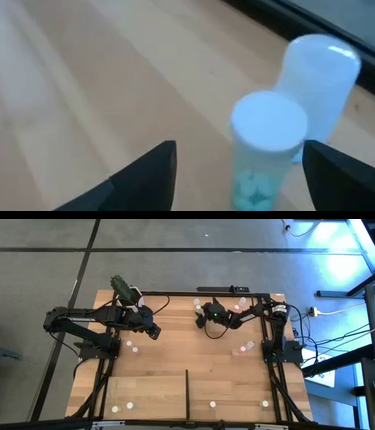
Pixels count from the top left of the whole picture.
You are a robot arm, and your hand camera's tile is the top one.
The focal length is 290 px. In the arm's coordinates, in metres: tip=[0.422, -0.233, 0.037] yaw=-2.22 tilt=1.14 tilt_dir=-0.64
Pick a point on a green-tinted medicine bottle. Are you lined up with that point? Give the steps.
Green-tinted medicine bottle: at (258, 163)
Going straight down, the gripper lands at: (247, 151)
Error right in the picture ≈ 0.003 m
Error up in the picture ≈ -0.007 m
Picture right, in the arm's axes = (cos(yaw), sin(yaw)) = (cos(-2.22), sin(-2.22)) = (-0.605, -0.797)
Picture up, in the arm's axes = (-sin(yaw), cos(yaw)) = (0.797, -0.605)
Move = error right · picture right + error up · picture up = 0.003 · (-0.605, -0.797) + (-0.007) · (0.797, -0.605) = (-0.007, 0.002) m
Goal = tip + move = (0.422, -0.233) + (-0.007, 0.002) = (0.415, -0.231) m
Distance to move = √((-0.007)² + 0.002²) = 0.007 m
Lined up (within 0.02 m)? 0.007 < 0.02, so yes
